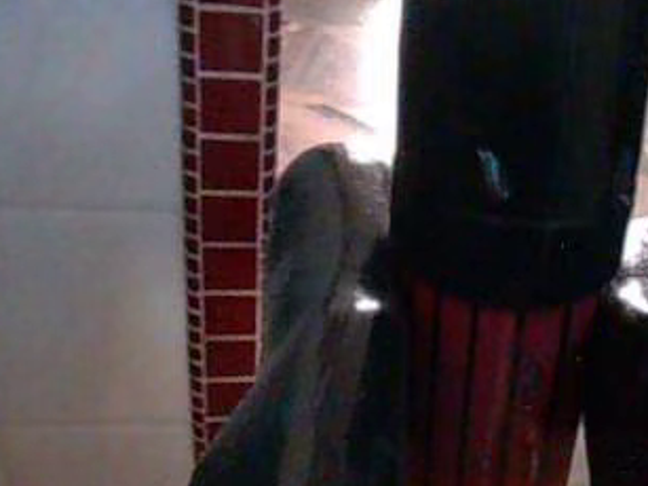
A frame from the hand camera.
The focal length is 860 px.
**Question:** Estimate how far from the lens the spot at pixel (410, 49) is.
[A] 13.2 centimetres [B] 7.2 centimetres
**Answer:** B

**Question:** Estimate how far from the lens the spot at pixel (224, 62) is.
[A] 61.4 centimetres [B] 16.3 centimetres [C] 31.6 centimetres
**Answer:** A

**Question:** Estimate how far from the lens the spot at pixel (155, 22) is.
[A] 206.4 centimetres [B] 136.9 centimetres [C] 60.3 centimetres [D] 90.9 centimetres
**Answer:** C

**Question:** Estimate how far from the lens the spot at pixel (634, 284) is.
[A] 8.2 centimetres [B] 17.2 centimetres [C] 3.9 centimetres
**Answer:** A

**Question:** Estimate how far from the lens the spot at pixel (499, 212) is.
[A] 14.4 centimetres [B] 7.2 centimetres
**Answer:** B

